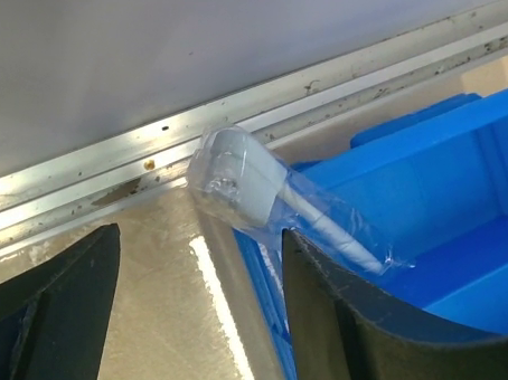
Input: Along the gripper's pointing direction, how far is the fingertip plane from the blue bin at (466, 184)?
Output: 104 millimeters ahead.
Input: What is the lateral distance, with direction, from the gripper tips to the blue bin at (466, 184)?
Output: Should be 173 millimeters to the right.
